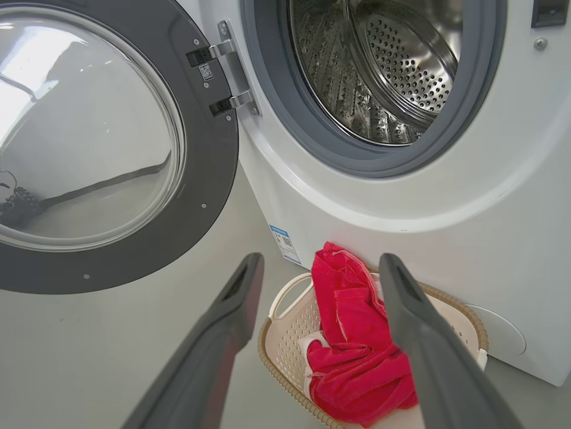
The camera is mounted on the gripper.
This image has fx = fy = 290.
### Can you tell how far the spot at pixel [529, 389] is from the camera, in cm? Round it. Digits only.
39

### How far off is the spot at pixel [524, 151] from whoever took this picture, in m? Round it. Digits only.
0.26

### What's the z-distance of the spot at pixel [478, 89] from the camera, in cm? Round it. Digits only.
27

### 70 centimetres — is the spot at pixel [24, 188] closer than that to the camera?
Yes.

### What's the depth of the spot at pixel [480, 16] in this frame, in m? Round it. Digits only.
0.24

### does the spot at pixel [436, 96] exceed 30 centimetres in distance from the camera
Yes.

